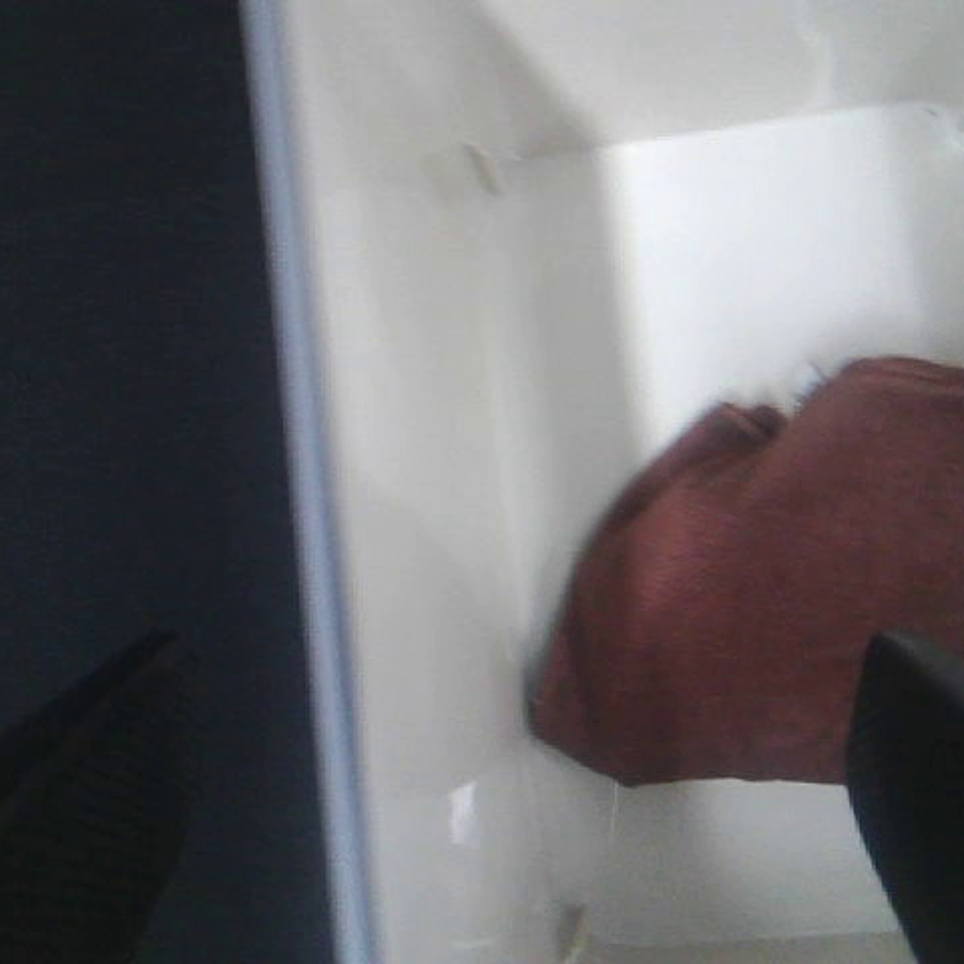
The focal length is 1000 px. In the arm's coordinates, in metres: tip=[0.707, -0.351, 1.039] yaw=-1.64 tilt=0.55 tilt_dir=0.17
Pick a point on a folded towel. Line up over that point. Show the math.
Folded towel: at (802, 571)
Going straight down, the gripper lands at: (611, 645)
Gap right in the picture ~ 0.072 m
Gap up in the picture ~ 0.028 m
Picture right, in the arm's axes = (cos(yaw), sin(yaw)) = (cos(-1.64), sin(-1.64)) = (-0.069, -0.998)
Picture up, in the arm's axes = (-sin(yaw), cos(yaw)) = (0.998, -0.069)
Move = gap right * picture right + gap up * picture up = 0.072 * (-0.069, -0.998) + 0.028 * (0.998, -0.069) = (0.023, -0.074) m
Target = tip + move = (0.707, -0.351) + (0.023, -0.074) = (0.730, -0.425) m
Length of the move = sqrt(0.023**2 + (-0.074)**2) = 0.077 m
Lined up before moving (within 0.02 m)? 0.077 >= 0.02, so no
